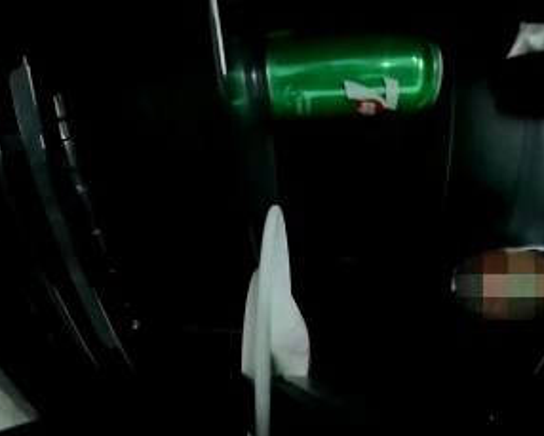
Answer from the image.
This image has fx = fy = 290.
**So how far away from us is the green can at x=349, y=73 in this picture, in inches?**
6 in

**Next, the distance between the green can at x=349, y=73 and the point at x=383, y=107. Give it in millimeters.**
31 mm

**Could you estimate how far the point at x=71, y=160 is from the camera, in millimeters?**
239 mm

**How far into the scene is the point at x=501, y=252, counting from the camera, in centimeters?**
28 cm

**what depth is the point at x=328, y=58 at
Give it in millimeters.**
158 mm

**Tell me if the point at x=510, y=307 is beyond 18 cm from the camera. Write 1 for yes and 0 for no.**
1

